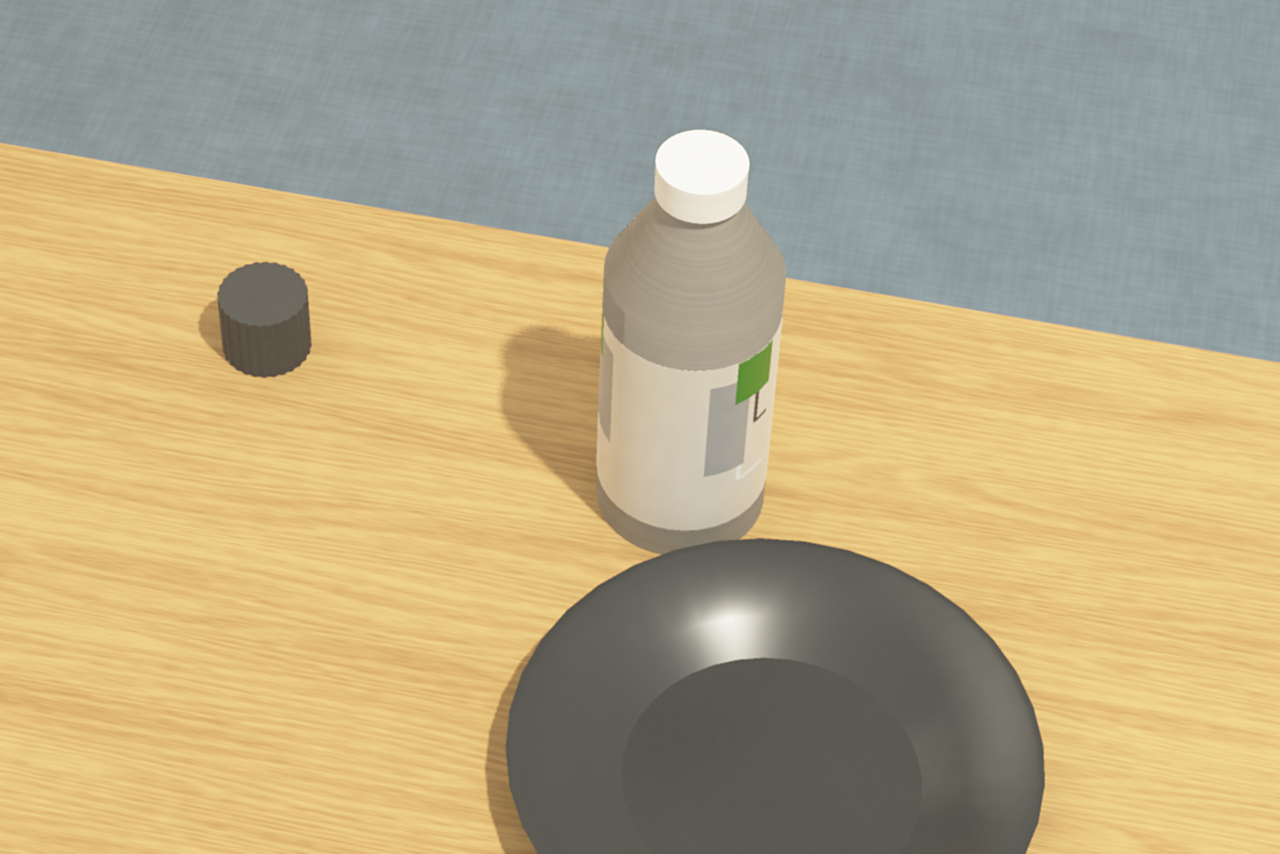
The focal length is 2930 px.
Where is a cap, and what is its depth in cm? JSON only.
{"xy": [264, 319], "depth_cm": 108.0}
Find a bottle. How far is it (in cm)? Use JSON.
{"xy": [689, 354], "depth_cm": 96.9}
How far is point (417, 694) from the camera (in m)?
1.00
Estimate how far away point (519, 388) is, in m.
1.10
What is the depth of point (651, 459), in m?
1.01
